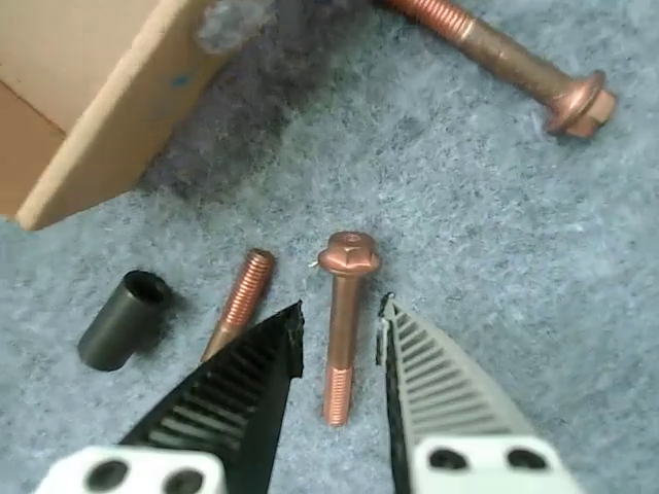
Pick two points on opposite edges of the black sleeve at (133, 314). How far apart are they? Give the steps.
Physical size: about 3.8 cm
Edges: (95, 369), (160, 277)
Apparent size = sqrt((160 - 95)^2 + (369 - 277)^2) = 113 px
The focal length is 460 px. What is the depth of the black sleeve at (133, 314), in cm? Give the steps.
Depth = focal length * physical size / apparent size = 460 * 3.8 / 113 = 15.5 cm
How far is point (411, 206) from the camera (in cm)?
15.2
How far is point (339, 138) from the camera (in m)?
0.148
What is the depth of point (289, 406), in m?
0.179
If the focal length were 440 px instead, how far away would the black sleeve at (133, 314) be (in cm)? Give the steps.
Depth = focal length * physical size / apparent size = 440 * 3.8 / 113 = 14.8 cm
